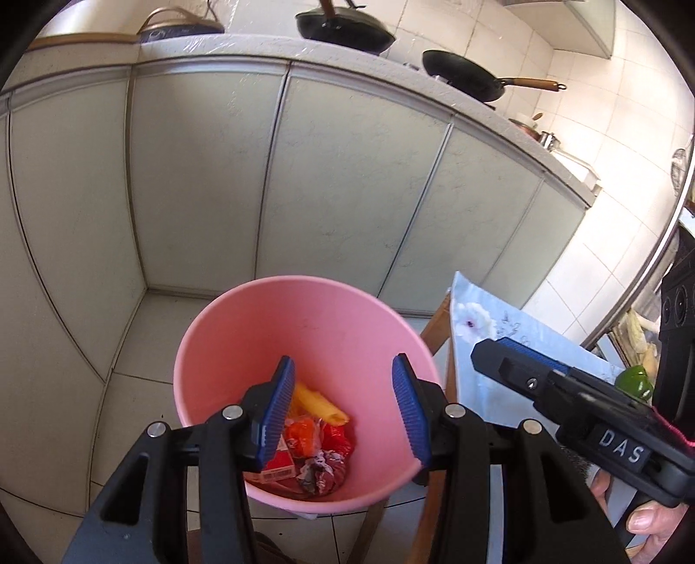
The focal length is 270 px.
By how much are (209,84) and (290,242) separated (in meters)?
0.461

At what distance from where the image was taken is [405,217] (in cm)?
69.0

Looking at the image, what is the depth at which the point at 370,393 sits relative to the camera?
12.04 inches

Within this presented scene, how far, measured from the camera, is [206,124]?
17.29 inches

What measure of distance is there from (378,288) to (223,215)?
51.7 centimetres

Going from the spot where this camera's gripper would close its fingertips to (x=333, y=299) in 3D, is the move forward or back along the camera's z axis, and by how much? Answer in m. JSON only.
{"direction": "forward", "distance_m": 0.160}

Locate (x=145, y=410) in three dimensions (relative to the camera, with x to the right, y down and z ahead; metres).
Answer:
(-0.502, 0.291, 0.487)

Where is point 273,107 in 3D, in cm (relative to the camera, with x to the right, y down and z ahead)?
(-15.3, -39.6, 44.9)

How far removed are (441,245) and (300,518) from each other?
828mm

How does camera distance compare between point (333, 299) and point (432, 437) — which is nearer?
point (432, 437)

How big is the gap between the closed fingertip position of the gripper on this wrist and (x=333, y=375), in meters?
0.223

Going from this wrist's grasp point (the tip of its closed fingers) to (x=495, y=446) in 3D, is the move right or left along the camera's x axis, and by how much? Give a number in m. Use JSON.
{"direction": "right", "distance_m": 0.047}

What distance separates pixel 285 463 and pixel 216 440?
22.8cm

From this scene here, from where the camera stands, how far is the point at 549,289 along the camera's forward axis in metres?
0.944

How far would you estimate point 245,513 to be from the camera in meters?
0.044

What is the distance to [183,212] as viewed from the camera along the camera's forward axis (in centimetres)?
57.2

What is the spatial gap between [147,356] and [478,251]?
1.068 meters

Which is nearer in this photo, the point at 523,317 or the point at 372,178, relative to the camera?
the point at 523,317

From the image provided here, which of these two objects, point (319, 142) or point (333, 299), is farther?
point (319, 142)

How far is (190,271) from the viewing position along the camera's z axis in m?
0.699

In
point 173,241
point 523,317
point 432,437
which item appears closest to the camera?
point 432,437

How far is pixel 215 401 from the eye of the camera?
21.2 cm

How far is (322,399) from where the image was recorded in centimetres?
33.4

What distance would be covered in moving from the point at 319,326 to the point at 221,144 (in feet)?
1.569

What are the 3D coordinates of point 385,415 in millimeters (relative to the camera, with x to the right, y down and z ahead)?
(45, 136, 279)

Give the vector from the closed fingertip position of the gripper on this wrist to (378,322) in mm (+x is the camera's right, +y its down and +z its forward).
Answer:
(35, -5, 152)

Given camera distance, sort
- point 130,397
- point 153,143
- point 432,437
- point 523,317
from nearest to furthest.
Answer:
point 432,437, point 523,317, point 153,143, point 130,397
